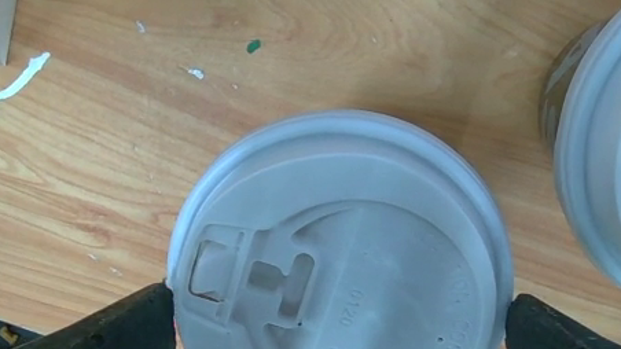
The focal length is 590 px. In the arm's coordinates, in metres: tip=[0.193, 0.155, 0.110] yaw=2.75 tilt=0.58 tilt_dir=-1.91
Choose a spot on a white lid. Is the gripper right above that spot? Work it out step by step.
White lid: pixel (342, 272)
Going straight down, the gripper lands at: (338, 298)
Gap right in the image ≈ 0.001 m
Gap up in the image ≈ 0.010 m
Image right, in the arm's axes = (cos(yaw), sin(yaw)) = (cos(2.75), sin(2.75)) = (-0.924, 0.382)
Image up, in the arm's axes = (-sin(yaw), cos(yaw)) = (-0.382, -0.924)
Move = gap right · image right + gap up · image up = 0.001 · (-0.924, 0.382) + 0.010 · (-0.382, -0.924) = (-0.005, -0.009) m
Goal = tip + move = (0.193, 0.155) + (-0.005, -0.009) = (0.188, 0.146) m
Length of the move = √((-0.005)² + (-0.009)²) = 0.010 m
Lined up (within 0.02 m)? 0.010 < 0.02, so yes
